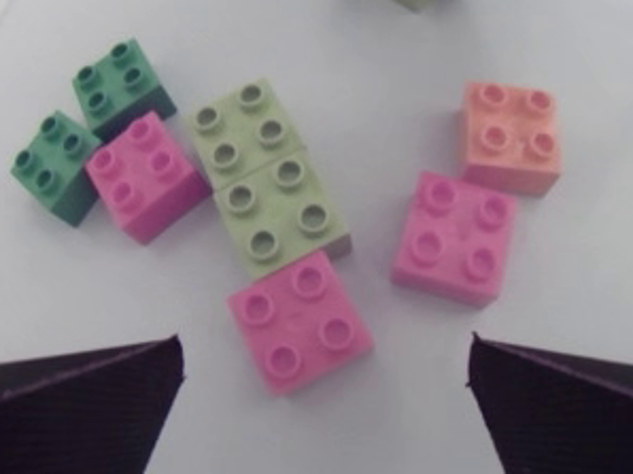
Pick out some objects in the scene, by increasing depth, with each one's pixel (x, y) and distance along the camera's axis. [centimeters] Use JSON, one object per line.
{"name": "pink toy brick", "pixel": [298, 324], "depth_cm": 12.9}
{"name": "pink toy brick", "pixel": [455, 241], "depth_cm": 13.3}
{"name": "pink toy brick", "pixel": [508, 134], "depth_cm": 14.0}
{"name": "pink toy brick", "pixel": [145, 183], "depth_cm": 14.8}
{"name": "dark green toy brick", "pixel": [52, 168], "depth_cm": 15.0}
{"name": "dark green toy brick", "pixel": [120, 88], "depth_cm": 16.3}

